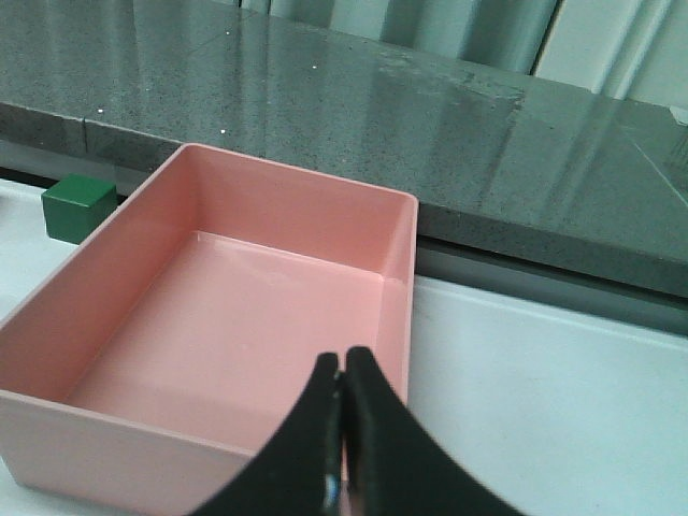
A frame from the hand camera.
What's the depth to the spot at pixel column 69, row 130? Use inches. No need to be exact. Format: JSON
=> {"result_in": 21}
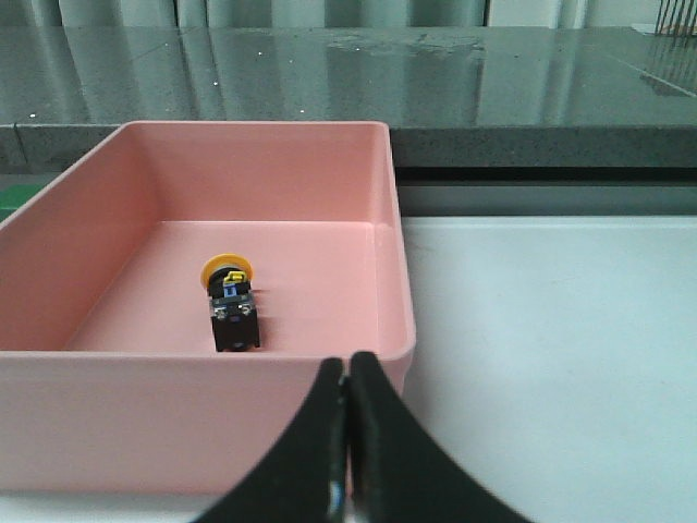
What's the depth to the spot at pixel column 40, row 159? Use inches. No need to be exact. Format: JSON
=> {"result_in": 20}
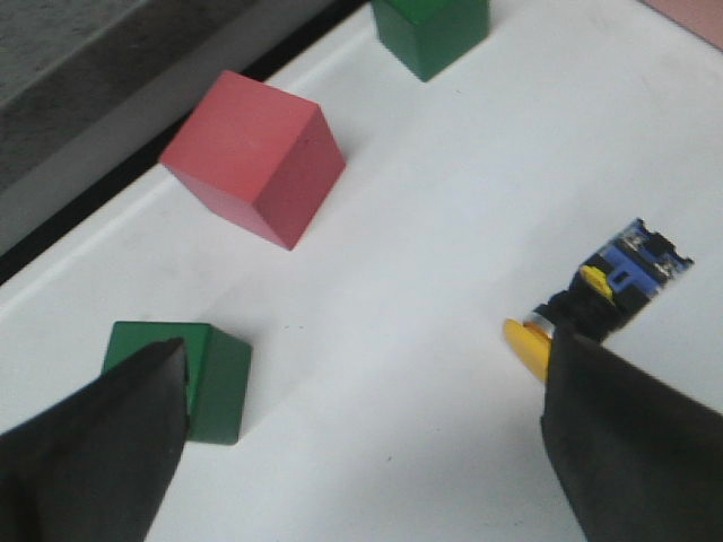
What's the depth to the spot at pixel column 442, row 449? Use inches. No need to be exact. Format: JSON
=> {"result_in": 9}
